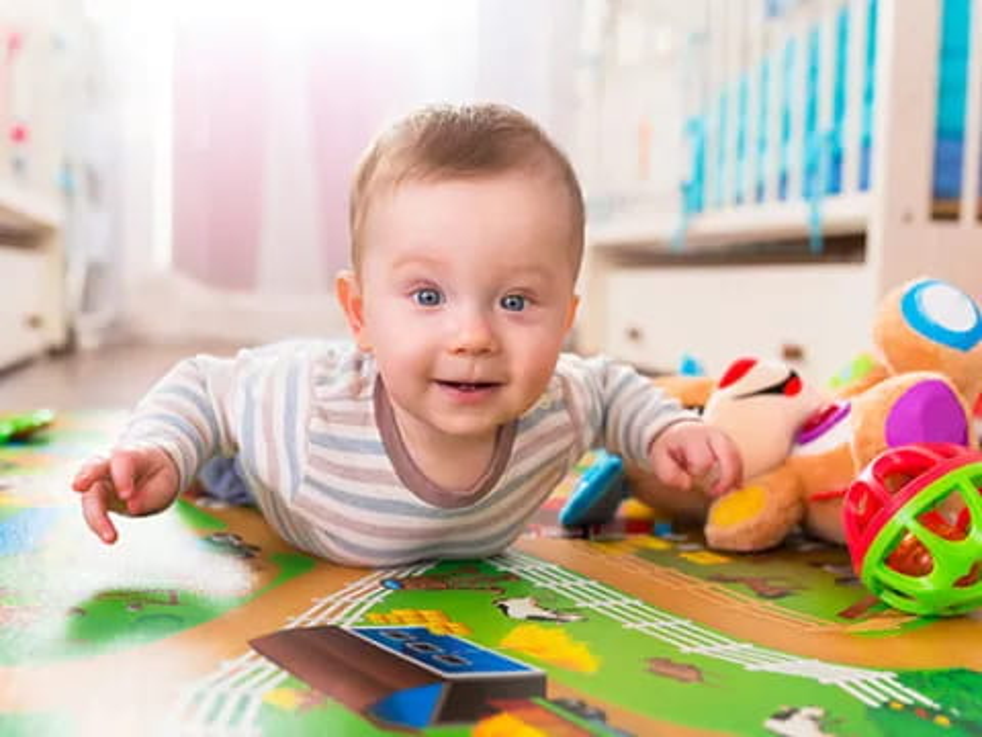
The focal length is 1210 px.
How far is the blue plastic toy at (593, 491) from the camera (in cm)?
108.6
